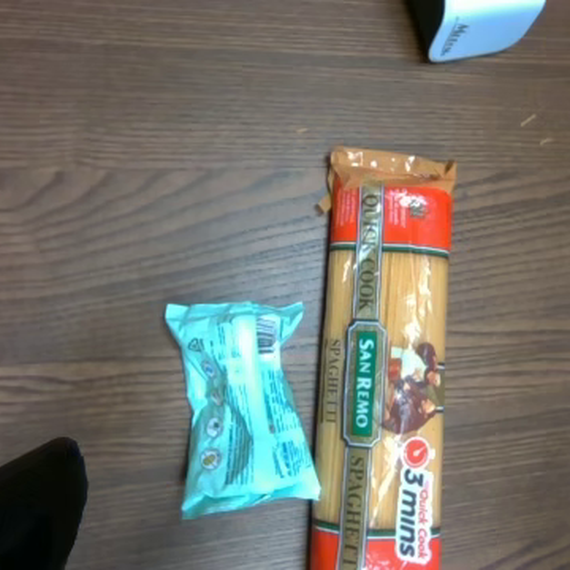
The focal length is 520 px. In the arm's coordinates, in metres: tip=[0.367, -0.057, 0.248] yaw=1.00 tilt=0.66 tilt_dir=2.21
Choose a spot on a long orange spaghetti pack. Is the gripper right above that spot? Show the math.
Long orange spaghetti pack: at (377, 509)
Spot straight below the gripper: (243, 398)
Error right in the image ≈ 0.083 m
Error up in the image ≈ -0.066 m
Image right, in the arm's axes = (cos(yaw), sin(yaw)) = (cos(1.00), sin(1.00)) = (0.540, 0.841)
Image up, in the arm's axes = (-sin(yaw), cos(yaw)) = (-0.841, 0.540)
Move = error right · image right + error up · image up = 0.083 · (0.540, 0.841) + (-0.066) · (-0.841, 0.540) = (0.100, 0.034) m
Target = tip + move = (0.367, -0.057) + (0.100, 0.034) = (0.467, -0.023) m
Distance to move = √(0.100² + 0.034²) = 0.106 m
Lined up (within 0.02 m)? 0.106 ≥ 0.02, so no
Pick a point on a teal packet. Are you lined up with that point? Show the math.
Teal packet: at (250, 456)
Spot straight below the gripper: (243, 398)
Error right in the image ≈ 0.006 m
Error up in the image ≈ -0.034 m
Image right, in the arm's axes = (cos(yaw), sin(yaw)) = (cos(1.00), sin(1.00)) = (0.540, 0.841)
Image up, in the arm's axes = (-sin(yaw), cos(yaw)) = (-0.841, 0.540)
Move = error right · image right + error up · image up = 0.006 · (0.540, 0.841) + (-0.034) · (-0.841, 0.540) = (0.032, -0.013) m
Target = tip + move = (0.367, -0.057) + (0.032, -0.013) = (0.399, -0.070) m
Distance to move = √(0.032² + (-0.013)²) = 0.035 m
Lined up (within 0.02 m)? 0.035 ≥ 0.02, so no
